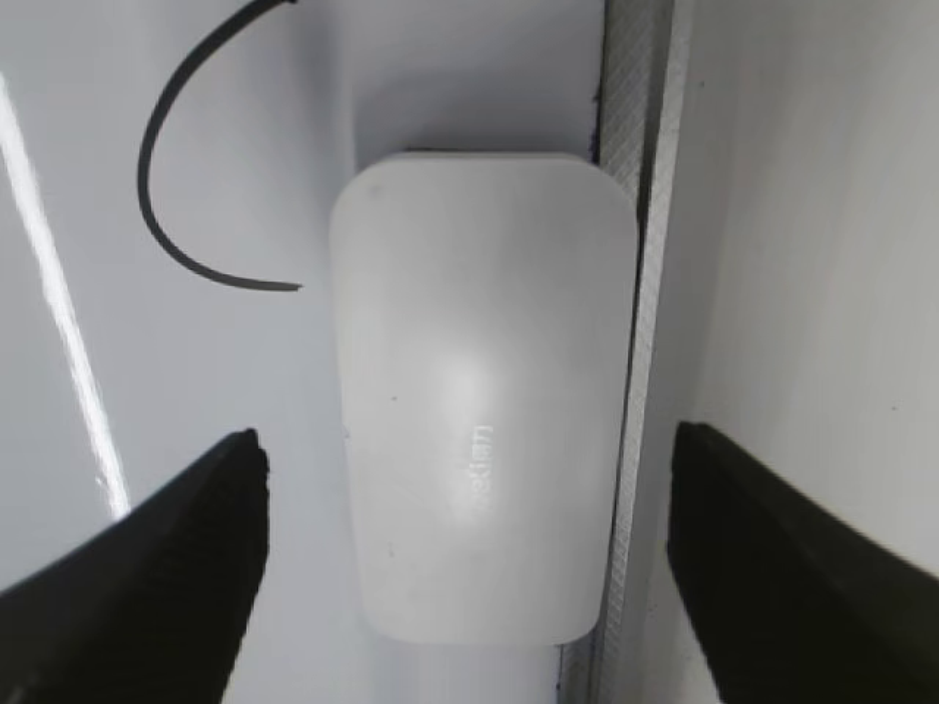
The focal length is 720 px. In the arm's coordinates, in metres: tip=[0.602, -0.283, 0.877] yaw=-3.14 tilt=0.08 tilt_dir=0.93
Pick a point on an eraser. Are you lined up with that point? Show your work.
Eraser: at (477, 396)
Where the gripper would land: (470, 376)
Error right in the picture ≈ 0.001 m
Error up in the picture ≈ -0.005 m
Picture right, in the arm's axes = (cos(yaw), sin(yaw)) = (cos(-3.14), sin(-3.14)) = (-1.000, -0.002)
Picture up, in the arm's axes = (-sin(yaw), cos(yaw)) = (0.002, -1.000)
Move = error right · picture right + error up · picture up = 0.001 · (-1.000, -0.002) + (-0.005) · (0.002, -1.000) = (-0.001, 0.005) m
Goal = tip + move = (0.602, -0.283) + (-0.001, 0.005) = (0.601, -0.278) m
Distance to move = √((-0.001)² + 0.005²) = 0.005 m
Lined up (within 0.02 m)? 0.005 < 0.02, so yes
